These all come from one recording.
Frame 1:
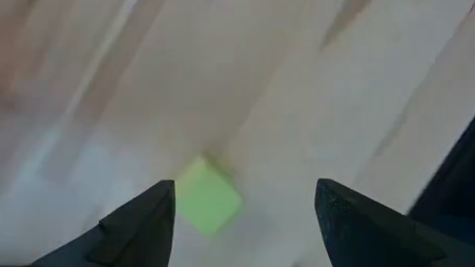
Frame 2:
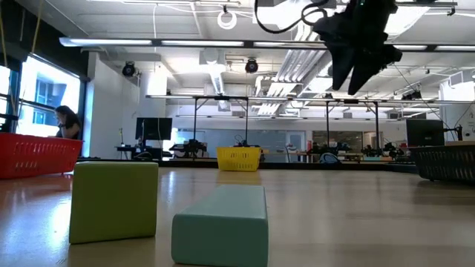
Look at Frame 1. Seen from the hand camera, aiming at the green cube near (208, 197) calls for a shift down.
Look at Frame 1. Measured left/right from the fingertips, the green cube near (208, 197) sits 1.7cm left.
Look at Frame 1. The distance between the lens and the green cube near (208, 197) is 21.8cm.
